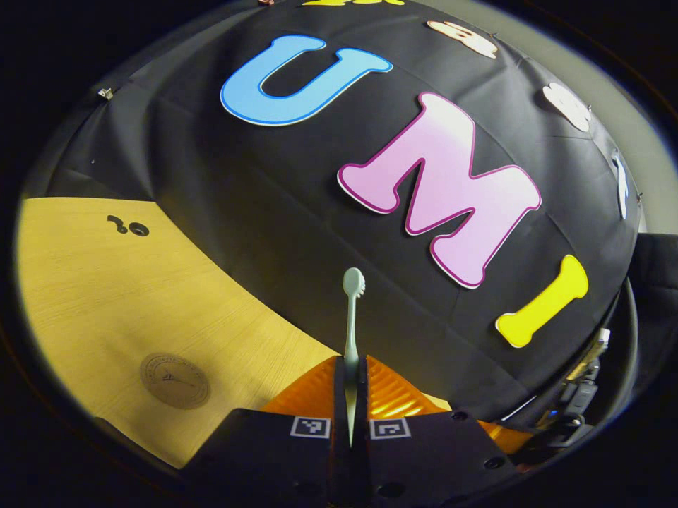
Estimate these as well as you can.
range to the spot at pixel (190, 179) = 41.1 centimetres.
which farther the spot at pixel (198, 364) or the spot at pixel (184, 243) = The spot at pixel (184, 243).
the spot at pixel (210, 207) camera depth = 43.0 centimetres.
